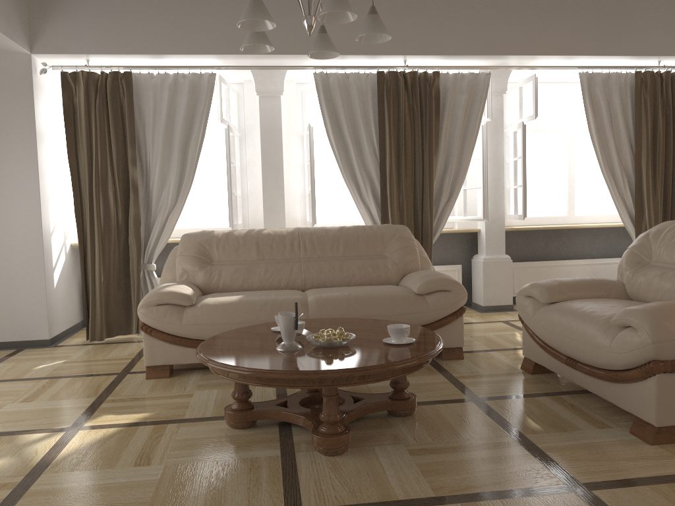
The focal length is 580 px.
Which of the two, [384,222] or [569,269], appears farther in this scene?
[569,269]

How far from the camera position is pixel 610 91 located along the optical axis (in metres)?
5.36

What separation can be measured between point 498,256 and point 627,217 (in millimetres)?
1221

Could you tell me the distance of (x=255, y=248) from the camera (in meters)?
4.26

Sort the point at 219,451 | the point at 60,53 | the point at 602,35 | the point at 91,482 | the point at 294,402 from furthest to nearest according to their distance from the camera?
the point at 602,35 → the point at 60,53 → the point at 294,402 → the point at 219,451 → the point at 91,482

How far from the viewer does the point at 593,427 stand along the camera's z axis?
2.61 metres

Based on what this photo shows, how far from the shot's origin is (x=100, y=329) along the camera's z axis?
4794mm

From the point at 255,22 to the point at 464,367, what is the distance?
2.37 metres

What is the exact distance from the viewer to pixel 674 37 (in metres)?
5.19

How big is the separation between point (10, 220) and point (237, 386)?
292cm

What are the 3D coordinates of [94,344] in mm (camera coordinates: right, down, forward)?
(-1954, 740, 4702)

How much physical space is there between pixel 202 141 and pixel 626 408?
12.3 ft

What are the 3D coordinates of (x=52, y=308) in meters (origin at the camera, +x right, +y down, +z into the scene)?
(-2.33, 0.45, 4.77)

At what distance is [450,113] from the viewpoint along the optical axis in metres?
5.19

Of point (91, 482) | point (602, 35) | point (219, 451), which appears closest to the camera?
point (91, 482)

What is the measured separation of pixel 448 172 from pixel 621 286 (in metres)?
2.11

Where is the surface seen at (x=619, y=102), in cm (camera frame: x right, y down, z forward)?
(258, -137, 533)

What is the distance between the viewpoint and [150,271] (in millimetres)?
4965

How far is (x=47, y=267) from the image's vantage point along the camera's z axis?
471cm

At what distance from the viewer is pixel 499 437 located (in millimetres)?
2539

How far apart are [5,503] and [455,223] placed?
4.78 meters

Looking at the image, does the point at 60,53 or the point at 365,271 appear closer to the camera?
the point at 365,271

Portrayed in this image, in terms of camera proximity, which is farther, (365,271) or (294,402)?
(365,271)
